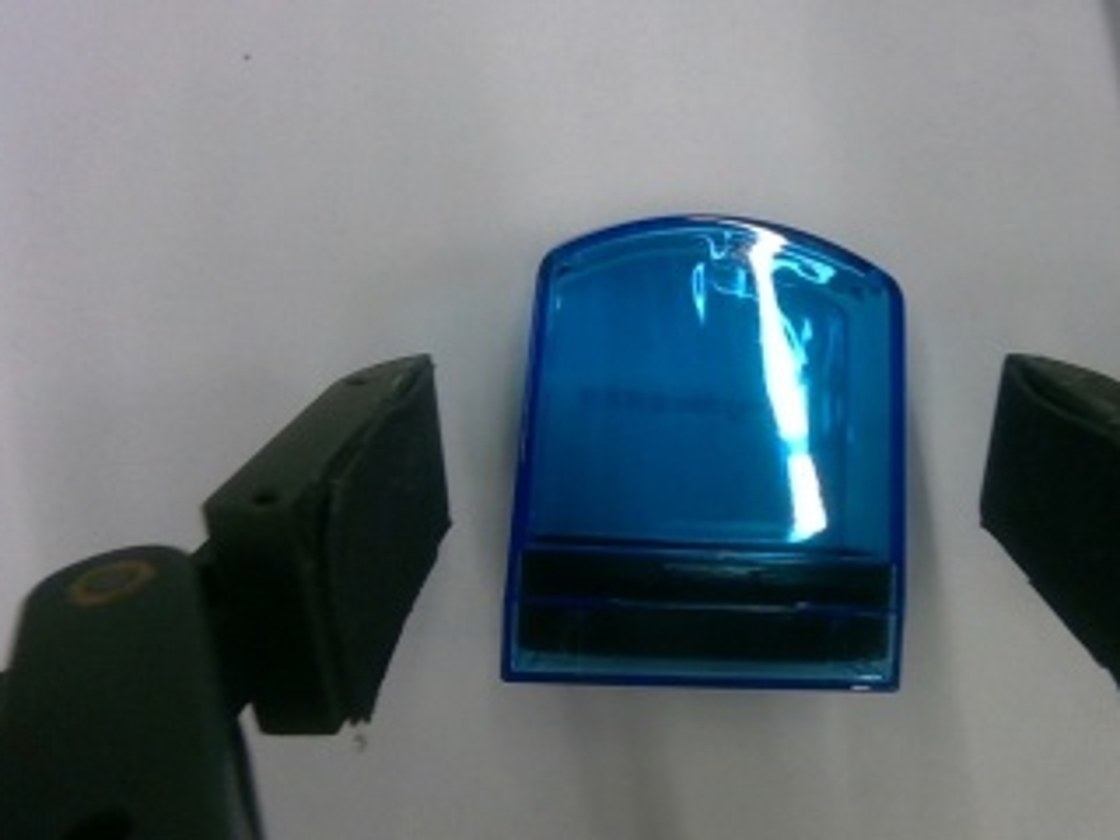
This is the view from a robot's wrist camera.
Give me the width of the small translucent blue case, please. Measure in centimeters. Round it. Number only.
5

